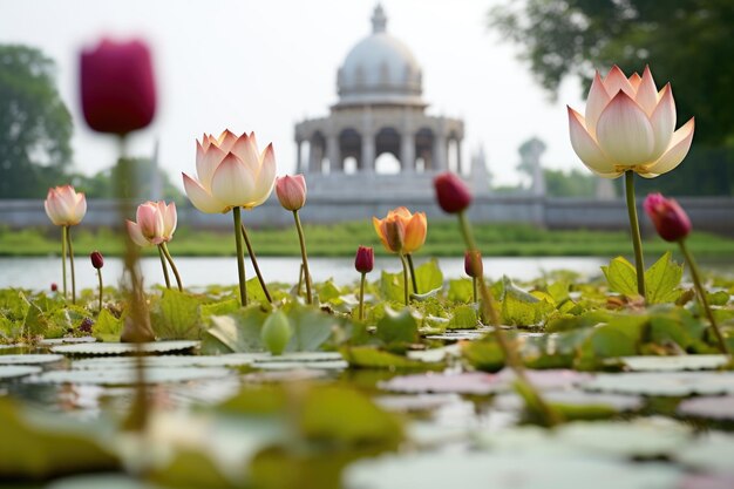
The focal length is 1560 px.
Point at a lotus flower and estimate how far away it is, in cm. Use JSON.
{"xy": [629, 127], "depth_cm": 232.2}
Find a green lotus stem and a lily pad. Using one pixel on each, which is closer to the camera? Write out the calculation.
Green lotus stem: at (498, 331), depth ~ 160.6 cm
Lily pad: at (130, 377), depth ~ 193.2 cm
Comparison: 160.6 < 193.2
Answer: green lotus stem
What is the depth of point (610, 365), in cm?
192.3
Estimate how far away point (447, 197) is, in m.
1.624
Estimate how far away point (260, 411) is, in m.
1.425
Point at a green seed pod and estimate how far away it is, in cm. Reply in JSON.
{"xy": [276, 332], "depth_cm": 206.2}
